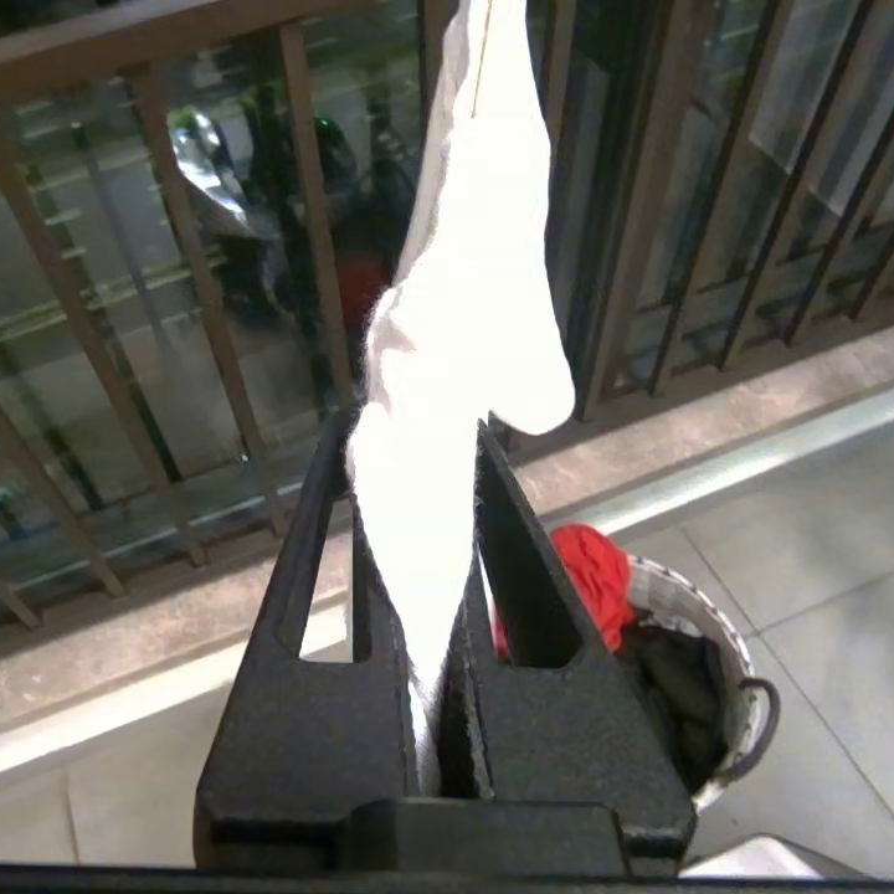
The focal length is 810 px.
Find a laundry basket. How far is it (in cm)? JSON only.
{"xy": [662, 591], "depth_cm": 107.9}
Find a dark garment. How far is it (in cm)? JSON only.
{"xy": [668, 659], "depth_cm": 101.0}
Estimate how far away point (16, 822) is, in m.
1.255
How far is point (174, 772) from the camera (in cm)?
127.9
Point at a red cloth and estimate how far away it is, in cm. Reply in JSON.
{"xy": [591, 556], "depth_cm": 103.3}
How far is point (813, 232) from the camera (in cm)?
114.9
